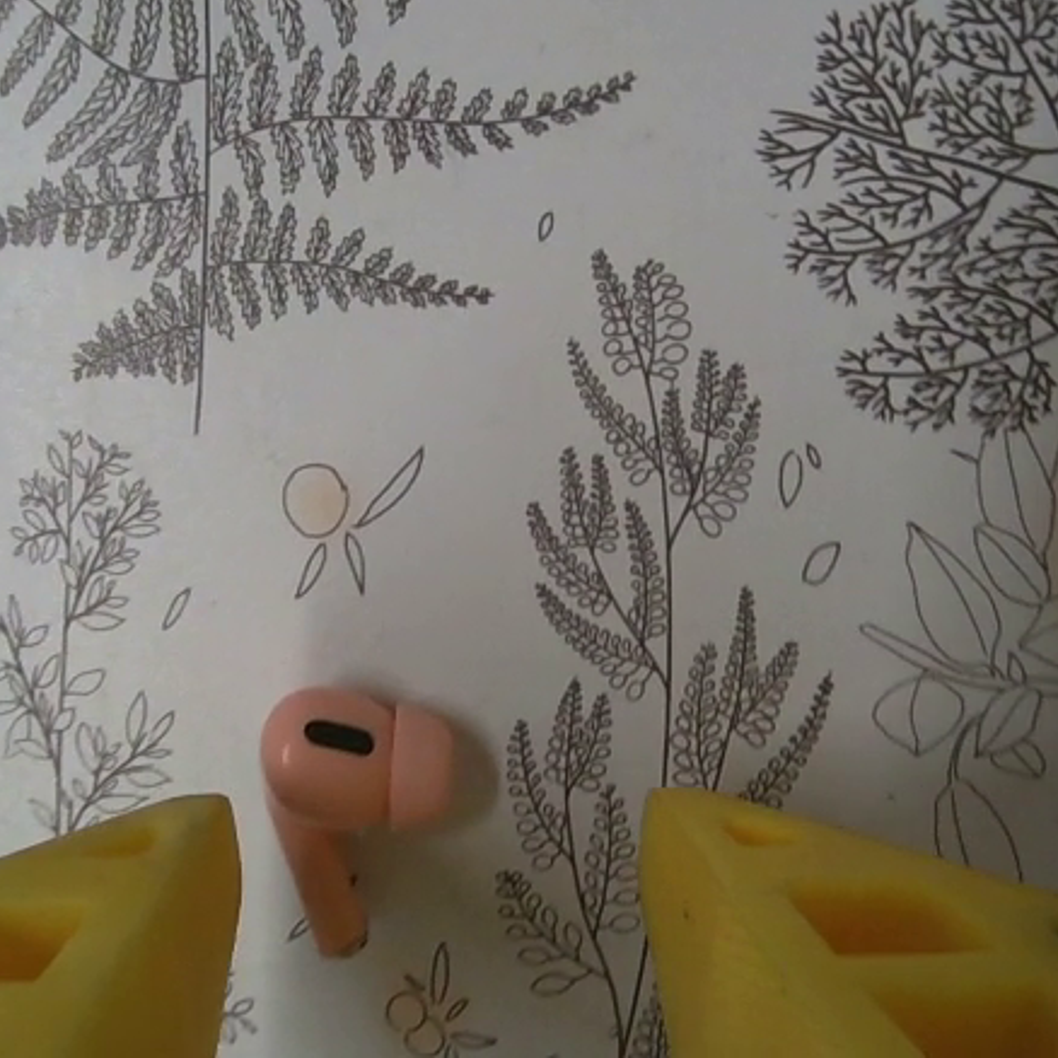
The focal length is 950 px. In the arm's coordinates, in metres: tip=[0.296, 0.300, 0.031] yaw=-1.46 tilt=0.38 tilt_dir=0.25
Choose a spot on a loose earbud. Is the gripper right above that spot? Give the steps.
Loose earbud: pixel (336, 776)
Going straight down, the gripper lands at: (443, 795)
Error right in the image: about -0.012 m
Error up in the image: about 0.002 m
Image right, in the arm's axes = (cos(yaw), sin(yaw)) = (cos(-1.46), sin(-1.46)) = (0.111, -0.994)
Image up, in the arm's axes = (-sin(yaw), cos(yaw)) = (0.994, 0.111)
Move = error right * image right + error up * image up = -0.012 * (0.111, -0.994) + 0.002 * (0.994, 0.111) = (0.001, 0.012) m
New position = tip + move = (0.296, 0.300) + (0.001, 0.012) = (0.297, 0.312) m
Distance to move = sqrt(0.001^2 + 0.012^2) = 0.012 m
Lined up (within 0.02 m)? 0.012 < 0.02, so yes
